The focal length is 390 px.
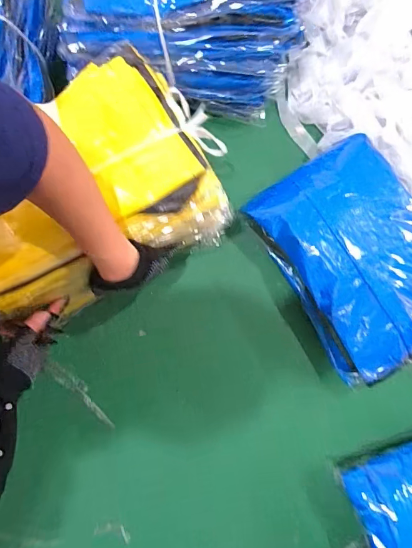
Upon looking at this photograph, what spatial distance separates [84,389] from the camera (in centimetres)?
63.0

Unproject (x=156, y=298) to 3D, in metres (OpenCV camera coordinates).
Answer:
(-0.084, 0.035, 0.652)

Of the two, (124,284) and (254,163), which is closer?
(124,284)

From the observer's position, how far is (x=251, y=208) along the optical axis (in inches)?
24.05

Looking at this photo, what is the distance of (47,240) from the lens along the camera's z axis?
1.478 feet

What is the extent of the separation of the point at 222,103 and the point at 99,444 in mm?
585

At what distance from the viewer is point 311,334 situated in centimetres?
64.7

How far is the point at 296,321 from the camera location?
65.1 centimetres

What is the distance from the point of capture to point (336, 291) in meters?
0.58

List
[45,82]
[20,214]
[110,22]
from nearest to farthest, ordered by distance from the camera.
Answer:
[20,214], [110,22], [45,82]

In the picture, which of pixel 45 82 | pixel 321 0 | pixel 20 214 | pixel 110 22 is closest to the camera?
pixel 20 214

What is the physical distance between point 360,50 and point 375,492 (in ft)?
2.25

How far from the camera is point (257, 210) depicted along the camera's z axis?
60.6 centimetres

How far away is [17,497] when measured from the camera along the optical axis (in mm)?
586

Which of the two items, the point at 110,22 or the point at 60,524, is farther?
the point at 60,524

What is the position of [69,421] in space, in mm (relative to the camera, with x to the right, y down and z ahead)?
(-210, 219, 617)

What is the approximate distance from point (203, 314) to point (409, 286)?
12.19 inches

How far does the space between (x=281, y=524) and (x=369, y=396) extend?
0.774ft

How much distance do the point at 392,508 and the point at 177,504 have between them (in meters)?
0.29

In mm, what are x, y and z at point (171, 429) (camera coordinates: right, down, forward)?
(-55, 233, 632)

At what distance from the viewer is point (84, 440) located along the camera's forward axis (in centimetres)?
61.7

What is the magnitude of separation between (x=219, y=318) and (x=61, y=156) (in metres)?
0.39
